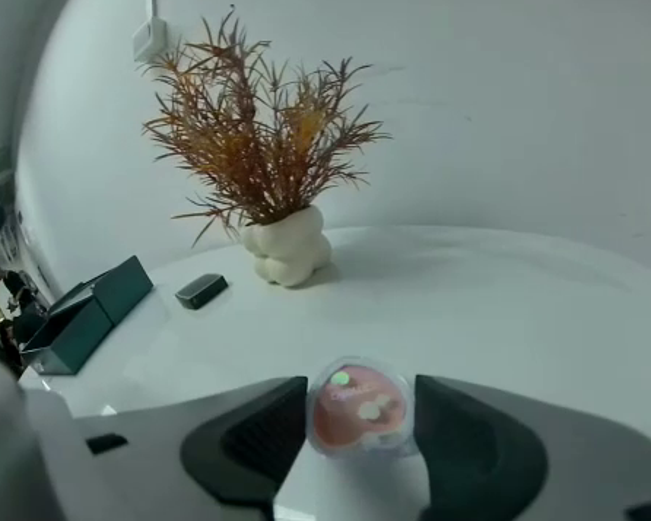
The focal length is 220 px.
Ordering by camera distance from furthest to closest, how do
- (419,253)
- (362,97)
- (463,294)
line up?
(362,97) > (419,253) > (463,294)

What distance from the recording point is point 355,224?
438mm

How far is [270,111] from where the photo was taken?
15.21 inches

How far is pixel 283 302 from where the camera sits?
0.819ft

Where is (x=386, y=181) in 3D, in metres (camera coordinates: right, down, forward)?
(0.109, -0.147, 0.385)

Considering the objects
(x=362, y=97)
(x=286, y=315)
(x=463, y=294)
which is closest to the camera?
(x=463, y=294)

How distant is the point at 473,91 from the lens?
0.266 m

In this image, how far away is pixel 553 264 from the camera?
16.5 centimetres

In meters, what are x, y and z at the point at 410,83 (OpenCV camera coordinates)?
(0.133, -0.299, 0.296)

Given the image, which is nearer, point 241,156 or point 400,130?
point 241,156

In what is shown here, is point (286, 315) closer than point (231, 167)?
No

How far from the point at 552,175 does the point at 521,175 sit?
0.069 metres

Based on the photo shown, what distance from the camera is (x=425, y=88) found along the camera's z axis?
29.2cm

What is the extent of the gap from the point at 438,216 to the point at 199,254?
0.595m

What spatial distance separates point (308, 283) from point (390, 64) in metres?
0.379

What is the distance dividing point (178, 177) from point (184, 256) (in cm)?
24.4

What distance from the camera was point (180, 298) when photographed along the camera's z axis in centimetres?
30.2

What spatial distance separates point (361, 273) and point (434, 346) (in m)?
0.134

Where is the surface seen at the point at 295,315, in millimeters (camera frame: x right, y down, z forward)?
(-31, 56, 223)

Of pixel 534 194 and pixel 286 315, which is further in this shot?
pixel 534 194

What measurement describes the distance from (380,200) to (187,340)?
37.6cm

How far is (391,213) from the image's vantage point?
1.339 ft

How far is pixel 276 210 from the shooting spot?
23.8 centimetres
